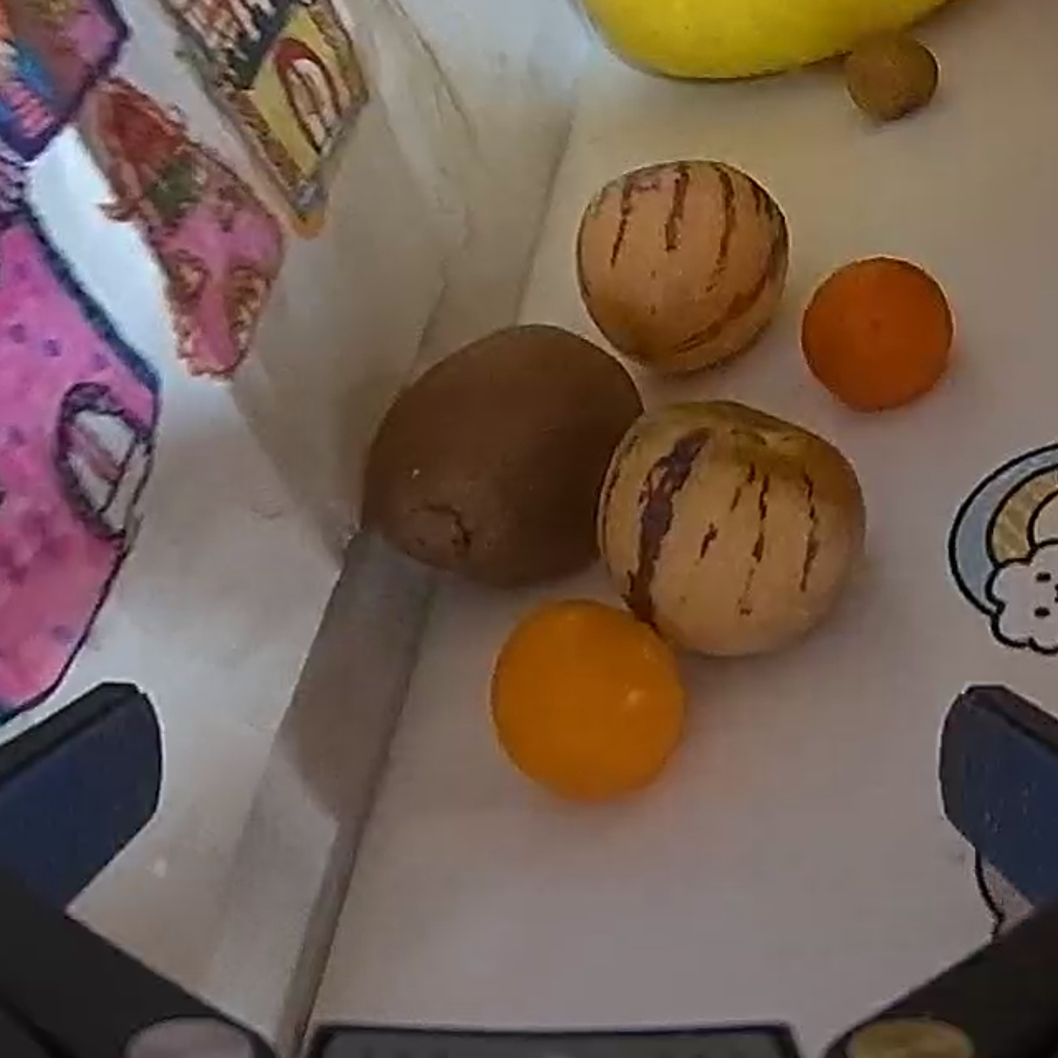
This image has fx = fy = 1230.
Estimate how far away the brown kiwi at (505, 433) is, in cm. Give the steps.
Actual size ≈ 5.8 cm
Edge pixels: (459, 579), (540, 325)
Size in the image = sqrt((540 - 459)^2 + (579 - 325)^2) = 267 px
Depth = focal length * actual size / size in the image = 1230 * 5.8 / 267 = 26.7 cm
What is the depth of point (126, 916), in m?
0.154
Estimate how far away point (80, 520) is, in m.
0.183
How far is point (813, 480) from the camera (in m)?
0.206
